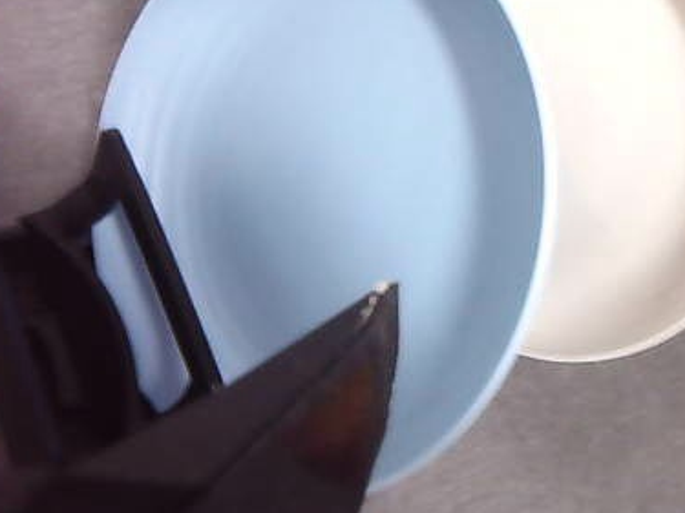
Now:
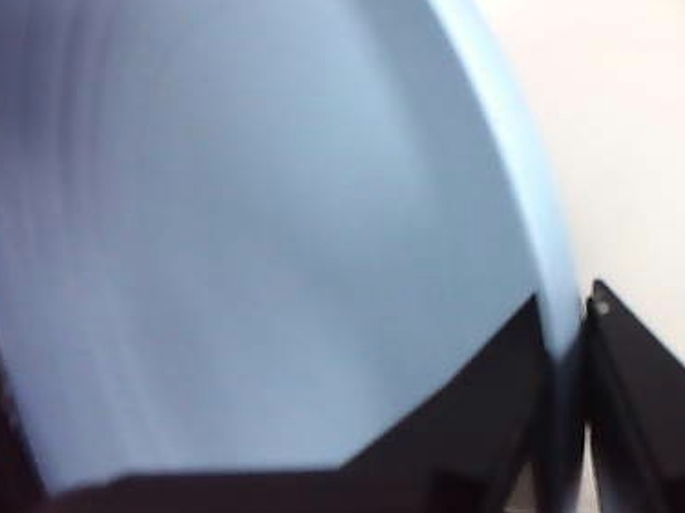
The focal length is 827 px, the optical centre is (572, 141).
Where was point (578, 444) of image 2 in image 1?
on the gripper
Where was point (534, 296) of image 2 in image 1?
on the gripper
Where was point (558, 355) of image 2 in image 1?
on the gripper
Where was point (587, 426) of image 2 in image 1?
on the gripper
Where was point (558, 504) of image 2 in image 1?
on the gripper
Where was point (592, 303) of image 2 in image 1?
on the gripper
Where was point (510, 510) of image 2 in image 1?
on the gripper
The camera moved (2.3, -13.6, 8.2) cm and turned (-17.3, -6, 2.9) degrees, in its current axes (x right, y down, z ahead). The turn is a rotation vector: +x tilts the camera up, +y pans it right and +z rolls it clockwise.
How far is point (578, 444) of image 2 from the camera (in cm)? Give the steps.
Match in image 1: it moves with the camera, so can't triangulate
Depth ≈ 11.5 cm
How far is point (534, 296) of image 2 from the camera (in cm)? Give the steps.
Match in image 1: it moves with the camera, so can't triangulate
Depth ≈ 12.4 cm
